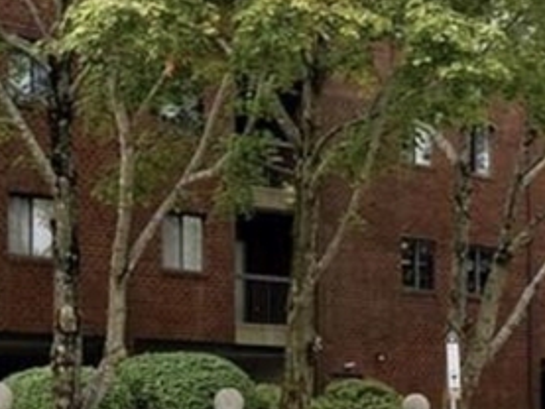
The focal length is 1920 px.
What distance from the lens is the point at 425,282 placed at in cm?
3949

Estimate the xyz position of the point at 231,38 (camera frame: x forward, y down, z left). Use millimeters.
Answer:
(22789, -1968, 488)

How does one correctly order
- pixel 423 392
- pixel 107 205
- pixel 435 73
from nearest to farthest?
pixel 435 73, pixel 107 205, pixel 423 392

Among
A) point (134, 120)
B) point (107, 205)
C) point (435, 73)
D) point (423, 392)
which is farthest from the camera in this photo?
point (423, 392)

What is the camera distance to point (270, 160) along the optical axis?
28841 millimetres

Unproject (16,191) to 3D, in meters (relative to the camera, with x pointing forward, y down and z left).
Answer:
(32.12, -0.21, 4.25)

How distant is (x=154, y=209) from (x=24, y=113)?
11.8 feet

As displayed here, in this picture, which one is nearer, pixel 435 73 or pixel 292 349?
pixel 435 73

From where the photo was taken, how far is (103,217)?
33.6 meters

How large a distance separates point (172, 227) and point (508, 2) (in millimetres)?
14399

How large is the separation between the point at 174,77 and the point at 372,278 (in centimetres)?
1417

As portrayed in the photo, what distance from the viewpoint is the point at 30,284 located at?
32.2 m

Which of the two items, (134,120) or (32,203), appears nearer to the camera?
(134,120)

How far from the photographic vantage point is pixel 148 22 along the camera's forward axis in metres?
19.5

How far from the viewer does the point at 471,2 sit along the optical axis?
69.8 ft

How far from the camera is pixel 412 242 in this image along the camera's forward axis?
39215 mm

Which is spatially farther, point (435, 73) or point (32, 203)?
point (32, 203)

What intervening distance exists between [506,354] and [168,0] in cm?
2251

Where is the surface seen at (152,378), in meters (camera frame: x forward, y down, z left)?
(27.66, 2.50, 1.72)

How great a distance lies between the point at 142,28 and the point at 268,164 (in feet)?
30.5

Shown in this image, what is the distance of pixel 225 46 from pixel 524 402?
776 inches

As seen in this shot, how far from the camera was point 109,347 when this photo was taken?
2288 centimetres

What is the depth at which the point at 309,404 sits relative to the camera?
27.1m
